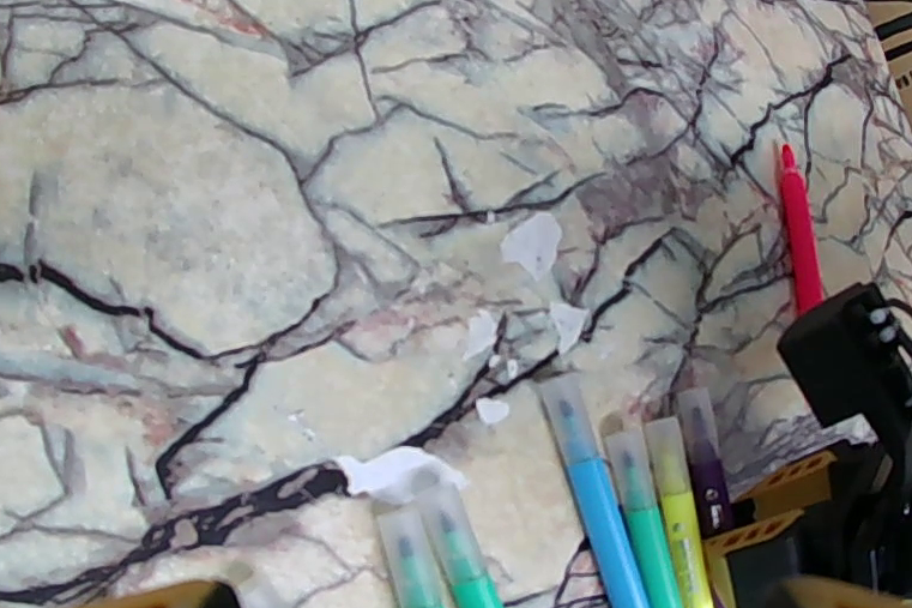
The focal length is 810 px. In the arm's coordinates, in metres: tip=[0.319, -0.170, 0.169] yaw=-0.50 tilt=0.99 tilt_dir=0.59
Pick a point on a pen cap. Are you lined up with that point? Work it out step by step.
Pen cap: at (624, 447)
Going straight down, the gripper lands at: (159, 539)
Offset right in the picture ≈ 0.192 m
Offset up in the picture ≈ 0.040 m
Picture right, in the arm's axes = (cos(yaw), sin(yaw)) = (cos(-0.50), sin(-0.50)) = (0.878, -0.479)
Picture up, in the arm's axes = (-sin(yaw), cos(yaw)) = (0.479, 0.878)
Move = offset right × picture right + offset up × picture up = 0.192 × (0.878, -0.479) + 0.040 × (0.479, 0.878) = (0.188, -0.057) m
New position = tip + move = (0.319, -0.170) + (0.188, -0.057) = (0.507, -0.227) m
Distance to move = √(0.188² + (-0.057)²) = 0.196 m
Lined up (within 0.02 m)? 0.196 ≥ 0.02, so no
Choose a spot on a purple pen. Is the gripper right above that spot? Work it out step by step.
Purple pen: at (694, 405)
Going straight down, the gripper lands at: (159, 539)
Offset right in the picture ≈ 0.243 m
Offset up in the picture ≈ 0.061 m
Picture right, in the arm's axes = (cos(yaw), sin(yaw)) = (cos(-0.50), sin(-0.50)) = (0.878, -0.479)
Picture up, in the arm's axes = (-sin(yaw), cos(yaw)) = (0.479, 0.878)
Move = offset right × picture right + offset up × picture up = 0.243 × (0.878, -0.479) + 0.061 × (0.479, 0.878) = (0.243, -0.063) m
New position = tip + move = (0.319, -0.170) + (0.243, -0.063) = (0.562, -0.233) m
Distance to move = √(0.243² + (-0.063)²) = 0.251 m
Lined up (within 0.02 m)? 0.251 ≥ 0.02, so no
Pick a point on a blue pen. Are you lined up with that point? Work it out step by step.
Blue pen: at (560, 392)
Going straight down, the gripper lands at: (159, 539)
Offset right in the picture ≈ 0.157 m
Offset up in the picture ≈ 0.062 m
Picture right, in the arm's axes = (cos(yaw), sin(yaw)) = (cos(-0.50), sin(-0.50)) = (0.878, -0.479)
Picture up, in the arm's axes = (-sin(yaw), cos(yaw)) = (0.479, 0.878)
Move = offset right × picture right + offset up × picture up = 0.157 × (0.878, -0.479) + 0.062 × (0.479, 0.878) = (0.168, -0.021) m
New position = tip + move = (0.319, -0.170) + (0.168, -0.021) = (0.487, -0.191) m
Distance to move = √(0.168² + (-0.021)²) = 0.169 m
Lined up (within 0.02 m)? 0.169 ≥ 0.02, so no
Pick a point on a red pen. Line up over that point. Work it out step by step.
Red pen: at (795, 192)
Going straight down, the gripper lands at: (159, 539)
Offset right in the picture ≈ 0.349 m
Offset up in the picture ≈ 0.195 m
Picture right, in the arm's axes = (cos(yaw), sin(yaw)) = (cos(-0.50), sin(-0.50)) = (0.878, -0.479)
Picture up, in the arm's axes = (-sin(yaw), cos(yaw)) = (0.479, 0.878)
Move = offset right × picture right + offset up × picture up = 0.349 × (0.878, -0.479) + 0.195 × (0.479, 0.878) = (0.400, 0.004) m
New position = tip + move = (0.319, -0.170) + (0.400, 0.004) = (0.719, -0.166) m
Distance to move = √(0.400² + 0.004²) = 0.400 m
Lined up to begin with (within 0.02 m)? 0.400 ≥ 0.02, so no
